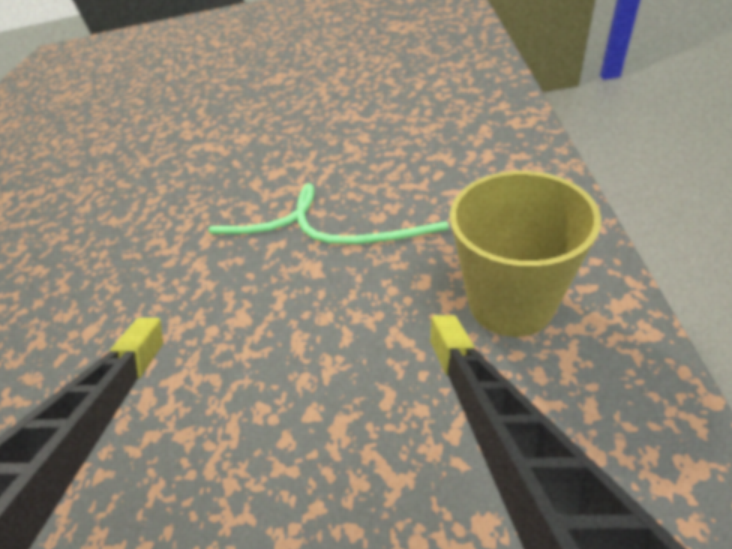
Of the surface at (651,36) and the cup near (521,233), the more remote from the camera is the surface at (651,36).
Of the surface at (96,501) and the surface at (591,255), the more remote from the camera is the surface at (591,255).
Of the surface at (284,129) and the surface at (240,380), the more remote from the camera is the surface at (284,129).
